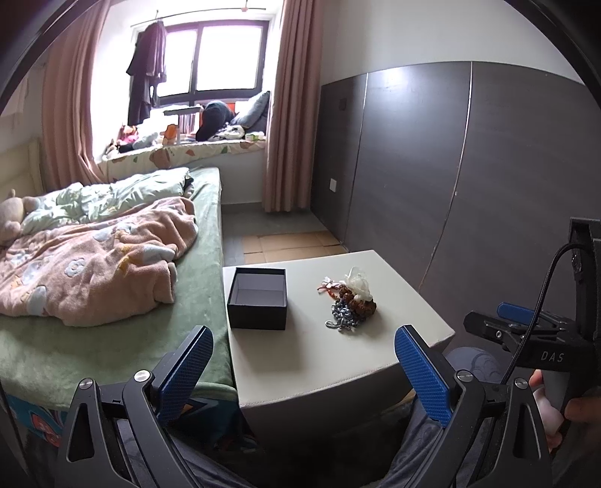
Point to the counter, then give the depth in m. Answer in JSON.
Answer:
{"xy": [338, 356], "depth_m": 0.365}

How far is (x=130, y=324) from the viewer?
14.00 inches

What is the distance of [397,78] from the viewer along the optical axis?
2.600 feet

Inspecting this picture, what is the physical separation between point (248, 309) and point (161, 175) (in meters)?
0.980

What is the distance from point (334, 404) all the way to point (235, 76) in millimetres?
3032

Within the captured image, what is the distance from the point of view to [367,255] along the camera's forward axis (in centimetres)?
65.8

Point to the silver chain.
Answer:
(342,317)

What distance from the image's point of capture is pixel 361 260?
2.071 feet

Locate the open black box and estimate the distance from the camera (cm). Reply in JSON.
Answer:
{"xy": [257, 298], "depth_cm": 41.9}

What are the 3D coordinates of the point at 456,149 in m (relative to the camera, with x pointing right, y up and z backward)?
(0.565, 0.408, -0.637)

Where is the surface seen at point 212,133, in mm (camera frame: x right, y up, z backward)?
(-801, 1142, -1734)

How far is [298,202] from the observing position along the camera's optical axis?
6.562 ft

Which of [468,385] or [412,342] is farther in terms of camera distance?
[412,342]

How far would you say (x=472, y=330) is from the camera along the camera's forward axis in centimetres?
14.6

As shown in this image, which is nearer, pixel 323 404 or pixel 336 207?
pixel 323 404

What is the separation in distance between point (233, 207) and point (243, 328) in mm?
1723

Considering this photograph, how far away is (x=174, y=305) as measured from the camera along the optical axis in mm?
425

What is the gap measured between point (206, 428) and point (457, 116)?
1113mm

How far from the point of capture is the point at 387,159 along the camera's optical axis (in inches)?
40.72

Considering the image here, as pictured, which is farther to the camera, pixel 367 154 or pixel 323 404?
pixel 367 154
